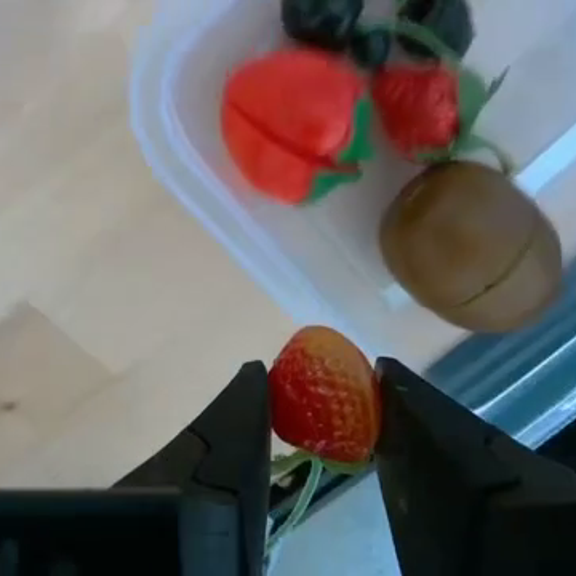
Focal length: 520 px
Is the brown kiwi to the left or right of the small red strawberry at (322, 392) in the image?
Right.
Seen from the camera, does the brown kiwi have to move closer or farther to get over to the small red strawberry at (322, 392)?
Closer.
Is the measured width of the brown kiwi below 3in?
Yep.
